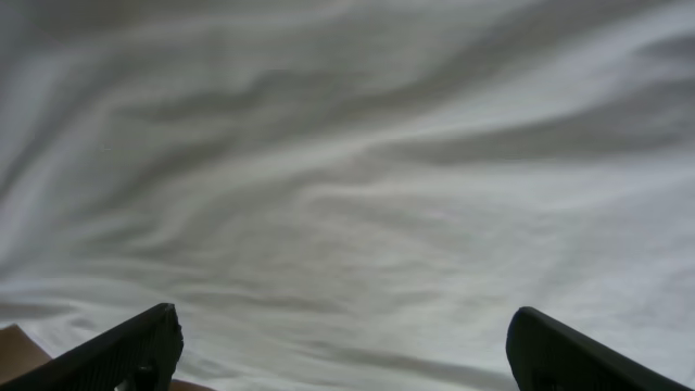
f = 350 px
Q1. What distance separates the surface at (315, 36) from the camera? Use metres. Roughly is fine.
A1. about 0.17 metres

Q2. The surface at (629, 193) to the surface at (173, 212), how far? Use metres. Roughly is fine.
A2. about 0.28 metres

Q3. Give the depth of the surface at (383, 46) relative to the camera. Use metres. Roughly is fine.
A3. about 0.17 metres

Q4. Tell me how far into the scene the surface at (150, 277) sits, measured from the camera. Use metres. Roughly is fine.
A4. about 0.30 metres

